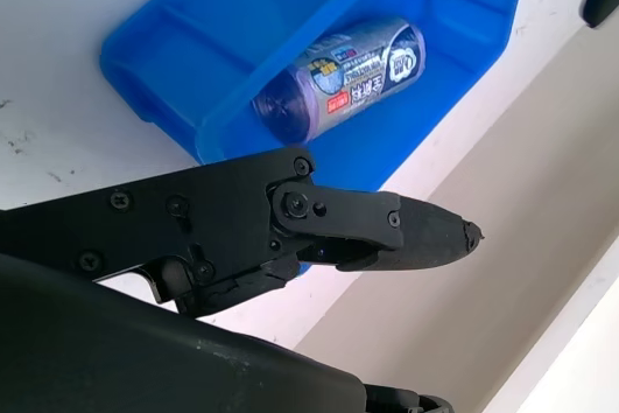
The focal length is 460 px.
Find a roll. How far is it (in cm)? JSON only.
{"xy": [342, 72], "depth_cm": 25.4}
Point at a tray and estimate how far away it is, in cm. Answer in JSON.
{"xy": [152, 81], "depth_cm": 18.0}
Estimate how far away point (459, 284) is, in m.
0.687
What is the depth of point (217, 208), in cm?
8.1
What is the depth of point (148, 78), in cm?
18.1
